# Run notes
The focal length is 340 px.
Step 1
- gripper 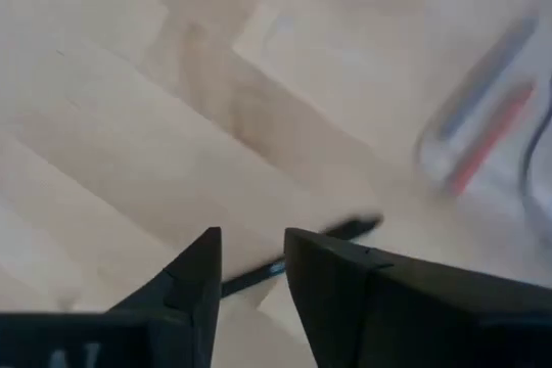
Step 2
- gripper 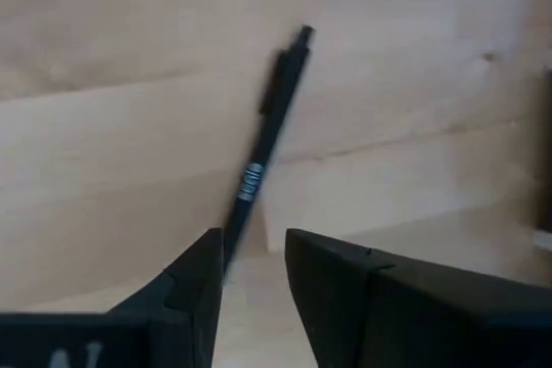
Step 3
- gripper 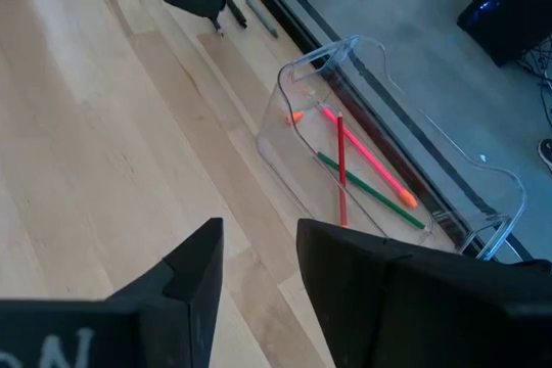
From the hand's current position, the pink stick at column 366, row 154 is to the right.
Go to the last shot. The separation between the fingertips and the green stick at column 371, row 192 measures thirty-six centimetres.
